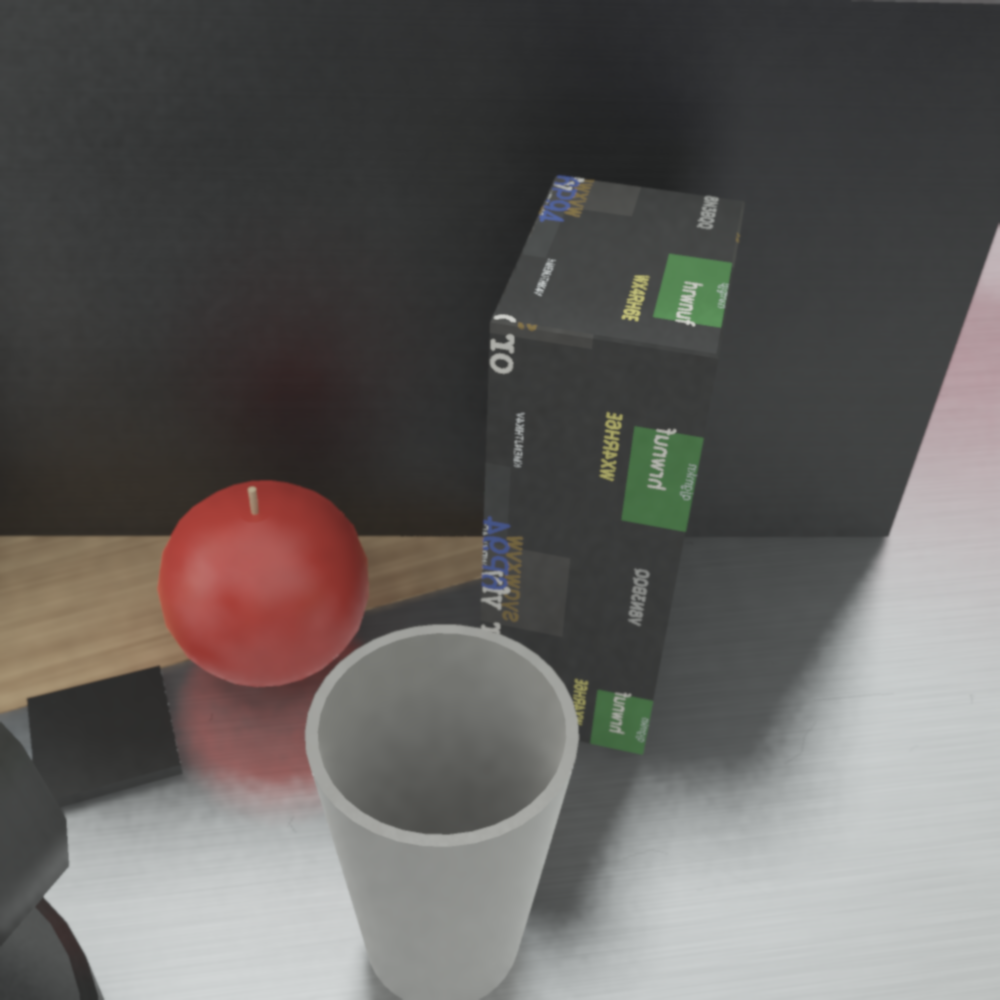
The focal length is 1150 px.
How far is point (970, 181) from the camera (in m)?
0.384
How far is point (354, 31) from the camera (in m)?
0.344
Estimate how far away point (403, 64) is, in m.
0.351
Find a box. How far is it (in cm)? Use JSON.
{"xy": [601, 435], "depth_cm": 31.7}
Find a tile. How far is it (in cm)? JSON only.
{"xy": [103, 736], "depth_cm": 39.7}
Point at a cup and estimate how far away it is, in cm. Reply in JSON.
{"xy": [442, 771], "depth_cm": 34.0}
